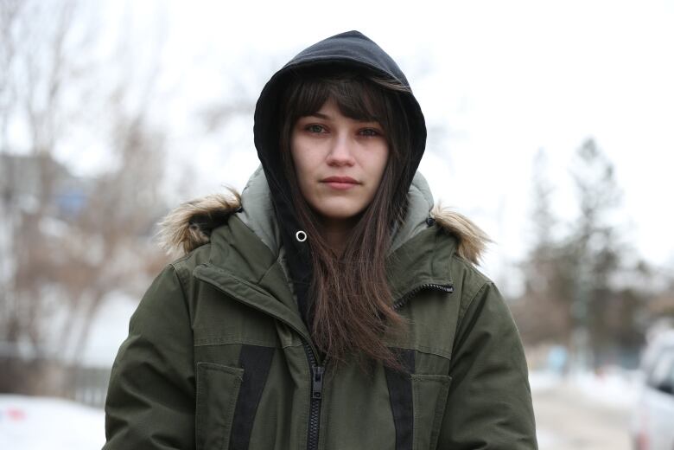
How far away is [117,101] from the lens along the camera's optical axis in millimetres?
16031

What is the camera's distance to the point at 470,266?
91.1 inches

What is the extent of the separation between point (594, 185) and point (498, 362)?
51.2 meters

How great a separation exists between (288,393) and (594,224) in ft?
170

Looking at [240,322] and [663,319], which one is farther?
[663,319]

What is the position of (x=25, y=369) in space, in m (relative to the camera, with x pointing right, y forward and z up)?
(-5.37, 13.82, -2.49)

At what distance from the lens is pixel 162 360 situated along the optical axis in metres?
2.15

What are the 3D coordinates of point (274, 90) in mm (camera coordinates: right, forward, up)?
(-188, 2410, 404)

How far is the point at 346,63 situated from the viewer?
88.9 inches

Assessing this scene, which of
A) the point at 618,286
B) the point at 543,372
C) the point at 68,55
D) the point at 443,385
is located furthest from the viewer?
the point at 618,286

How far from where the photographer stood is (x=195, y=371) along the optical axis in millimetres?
2127

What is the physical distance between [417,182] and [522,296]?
4833 cm

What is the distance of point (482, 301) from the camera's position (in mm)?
2240

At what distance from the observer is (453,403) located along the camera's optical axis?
2158mm

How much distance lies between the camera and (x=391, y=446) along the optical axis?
2.04 m

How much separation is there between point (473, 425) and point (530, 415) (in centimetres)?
17

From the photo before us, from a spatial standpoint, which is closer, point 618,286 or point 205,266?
point 205,266

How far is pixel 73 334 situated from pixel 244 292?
16852mm

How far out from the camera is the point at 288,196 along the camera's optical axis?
7.76ft

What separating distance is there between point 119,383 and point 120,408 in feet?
0.21

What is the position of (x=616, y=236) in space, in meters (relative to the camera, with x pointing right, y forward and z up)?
(17.96, 51.53, -0.75)

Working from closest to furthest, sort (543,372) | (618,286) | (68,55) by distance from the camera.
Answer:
1. (68,55)
2. (543,372)
3. (618,286)
